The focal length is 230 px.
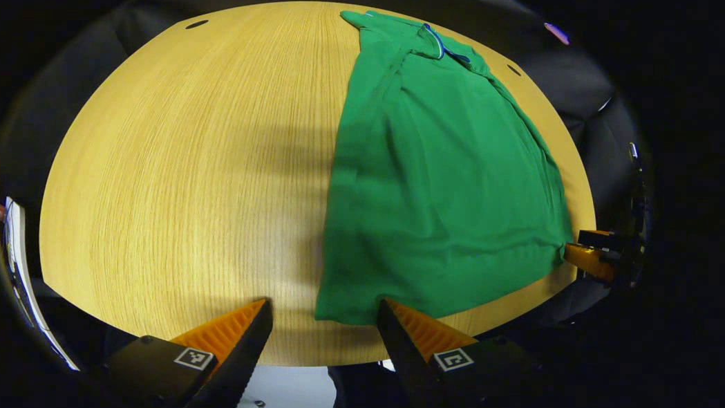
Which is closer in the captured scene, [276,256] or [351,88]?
[276,256]

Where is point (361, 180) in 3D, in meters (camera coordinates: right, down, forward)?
(-0.001, -0.020, 0.163)

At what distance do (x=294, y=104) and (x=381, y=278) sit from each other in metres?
0.177

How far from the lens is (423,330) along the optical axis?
3.72 inches

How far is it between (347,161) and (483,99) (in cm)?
24.2

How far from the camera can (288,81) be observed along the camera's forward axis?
180 mm

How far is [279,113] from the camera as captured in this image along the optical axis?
16.6 centimetres

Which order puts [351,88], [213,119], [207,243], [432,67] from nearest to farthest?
1. [207,243]
2. [213,119]
3. [351,88]
4. [432,67]

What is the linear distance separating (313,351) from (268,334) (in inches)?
1.53

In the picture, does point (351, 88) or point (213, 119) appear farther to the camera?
point (351, 88)

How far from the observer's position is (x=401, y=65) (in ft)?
0.728

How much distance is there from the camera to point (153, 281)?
0.100 meters

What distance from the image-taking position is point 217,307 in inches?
4.43

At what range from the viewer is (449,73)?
244mm

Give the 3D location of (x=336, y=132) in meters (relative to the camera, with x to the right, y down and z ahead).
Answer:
(-0.019, -0.067, 0.173)

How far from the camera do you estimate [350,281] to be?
14.1 centimetres

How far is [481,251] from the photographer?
171 mm

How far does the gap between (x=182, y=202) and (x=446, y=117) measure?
0.260 m

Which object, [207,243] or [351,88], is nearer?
[207,243]

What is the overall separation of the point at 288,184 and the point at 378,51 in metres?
0.235

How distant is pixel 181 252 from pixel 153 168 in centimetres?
9.0

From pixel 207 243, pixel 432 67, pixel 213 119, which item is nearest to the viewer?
pixel 207 243

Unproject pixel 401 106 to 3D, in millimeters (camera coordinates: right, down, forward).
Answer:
(41, -107, 194)
